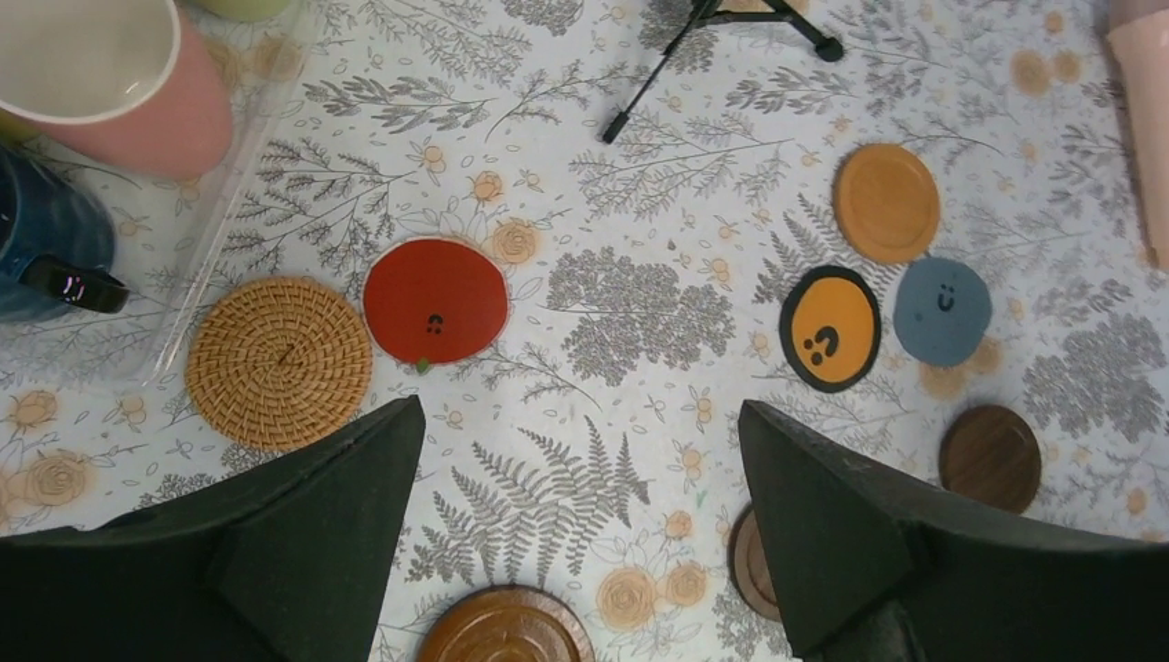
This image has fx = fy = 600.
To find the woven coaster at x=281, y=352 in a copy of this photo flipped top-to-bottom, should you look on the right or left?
left

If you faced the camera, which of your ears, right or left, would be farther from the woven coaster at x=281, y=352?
left

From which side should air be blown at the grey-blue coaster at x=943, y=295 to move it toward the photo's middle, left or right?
right

